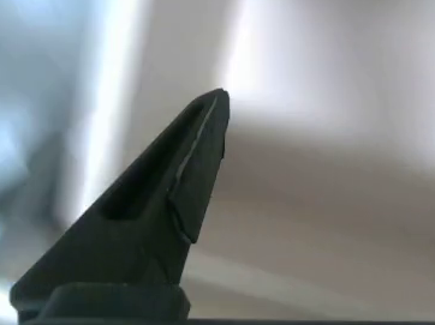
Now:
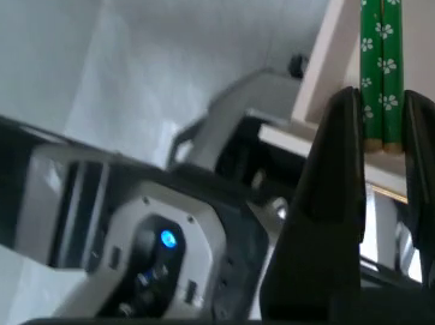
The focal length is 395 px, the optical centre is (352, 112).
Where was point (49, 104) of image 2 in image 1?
out of view
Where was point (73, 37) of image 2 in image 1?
out of view
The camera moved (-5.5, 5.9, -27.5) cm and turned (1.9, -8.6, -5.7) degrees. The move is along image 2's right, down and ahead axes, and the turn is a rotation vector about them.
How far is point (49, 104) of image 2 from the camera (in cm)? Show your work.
Same point in image 1: out of view, so can't triangulate
Depth ≈ 116.0 cm
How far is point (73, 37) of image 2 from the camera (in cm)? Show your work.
Same point in image 1: out of view, so can't triangulate
Depth ≈ 114.9 cm
